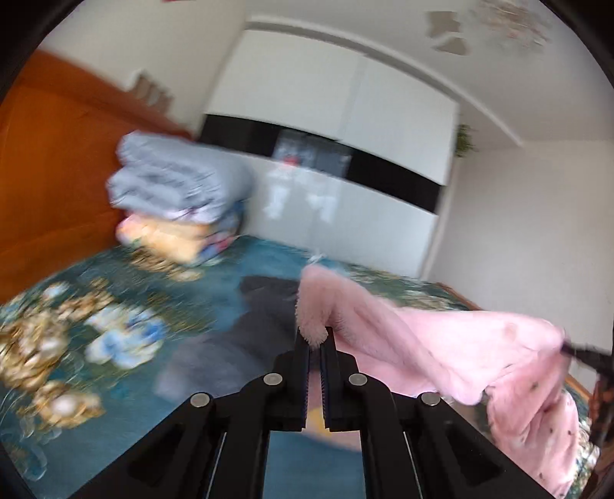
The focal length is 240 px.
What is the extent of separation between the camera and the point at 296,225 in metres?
1.798

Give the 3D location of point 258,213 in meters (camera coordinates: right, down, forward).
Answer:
(-0.395, -0.416, 1.729)

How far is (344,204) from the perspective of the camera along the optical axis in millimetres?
1797

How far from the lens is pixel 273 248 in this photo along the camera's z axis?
130.3cm

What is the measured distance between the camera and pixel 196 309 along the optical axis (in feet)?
1.779

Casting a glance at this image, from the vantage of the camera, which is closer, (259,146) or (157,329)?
(157,329)

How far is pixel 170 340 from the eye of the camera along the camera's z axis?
0.400 meters

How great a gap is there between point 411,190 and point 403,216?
238 millimetres

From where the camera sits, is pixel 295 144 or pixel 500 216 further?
pixel 500 216

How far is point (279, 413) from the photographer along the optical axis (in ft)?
0.212

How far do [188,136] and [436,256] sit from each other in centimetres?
357.7

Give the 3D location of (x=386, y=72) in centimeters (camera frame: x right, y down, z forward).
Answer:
(67.5, -172.8, 145.6)

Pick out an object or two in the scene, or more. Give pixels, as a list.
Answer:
- fluffy pink garment (441,346)
- dark garment (265,307)
- headboard (46,173)

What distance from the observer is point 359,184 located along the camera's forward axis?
1.762m

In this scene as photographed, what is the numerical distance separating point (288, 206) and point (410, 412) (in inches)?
69.79

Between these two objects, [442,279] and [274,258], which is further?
[442,279]

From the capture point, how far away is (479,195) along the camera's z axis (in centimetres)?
246.5

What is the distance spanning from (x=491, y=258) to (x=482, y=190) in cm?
94.7
